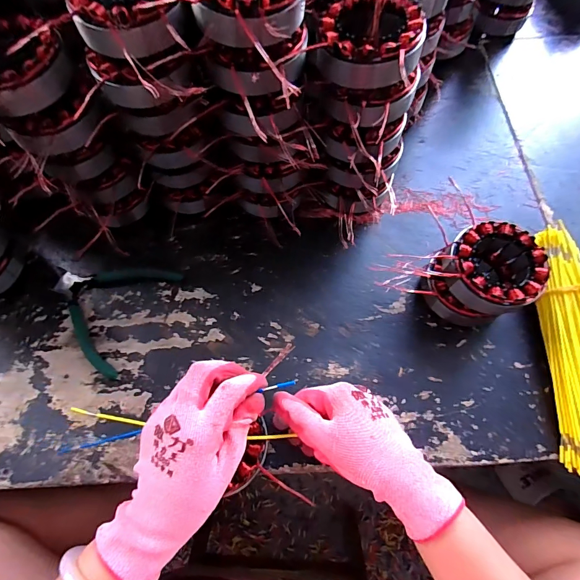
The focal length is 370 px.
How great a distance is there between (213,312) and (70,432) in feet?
0.597

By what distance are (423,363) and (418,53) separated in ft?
0.921

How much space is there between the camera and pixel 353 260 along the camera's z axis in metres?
0.437

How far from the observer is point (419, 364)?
0.383 meters

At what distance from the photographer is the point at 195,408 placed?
0.257 meters

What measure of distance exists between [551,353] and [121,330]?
446 mm

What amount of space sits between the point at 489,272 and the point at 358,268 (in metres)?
0.135

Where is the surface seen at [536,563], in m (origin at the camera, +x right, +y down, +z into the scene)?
(0.252, 0.282, 0.373)

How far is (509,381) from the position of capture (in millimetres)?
377

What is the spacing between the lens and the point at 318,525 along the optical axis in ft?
2.559

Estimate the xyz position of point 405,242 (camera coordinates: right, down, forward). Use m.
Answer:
(0.136, -0.055, 0.450)

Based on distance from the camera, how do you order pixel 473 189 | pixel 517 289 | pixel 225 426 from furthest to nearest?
pixel 473 189
pixel 517 289
pixel 225 426

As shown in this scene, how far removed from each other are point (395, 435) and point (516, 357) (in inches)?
7.76

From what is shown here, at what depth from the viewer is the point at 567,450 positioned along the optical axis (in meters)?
0.345

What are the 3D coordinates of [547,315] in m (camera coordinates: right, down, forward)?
(0.262, 0.028, 0.388)

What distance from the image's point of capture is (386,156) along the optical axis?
1.323 feet

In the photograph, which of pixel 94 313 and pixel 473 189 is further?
pixel 473 189

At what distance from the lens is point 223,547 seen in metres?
0.753

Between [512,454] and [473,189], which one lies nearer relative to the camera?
[512,454]

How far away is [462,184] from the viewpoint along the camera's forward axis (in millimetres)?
483

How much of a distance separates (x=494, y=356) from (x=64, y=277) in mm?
477

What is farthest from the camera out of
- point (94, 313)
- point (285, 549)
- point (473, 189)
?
point (285, 549)

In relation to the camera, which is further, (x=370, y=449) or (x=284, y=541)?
(x=284, y=541)
